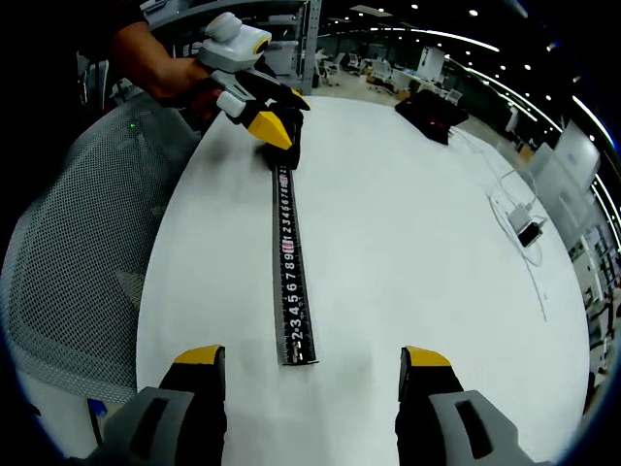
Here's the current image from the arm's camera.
what is distance between point (333, 314) and point (341, 72)
(in inches)

209.0 inches

Looking at this photo, what's the depth of point (196, 291), in inches?

6.3 inches

How far is point (341, 72) from me, looking through this camera, in inches?

136.6 inches

Quick sanity check: point (182, 277) more than 3 inches out from the camera? Yes or no?

Yes

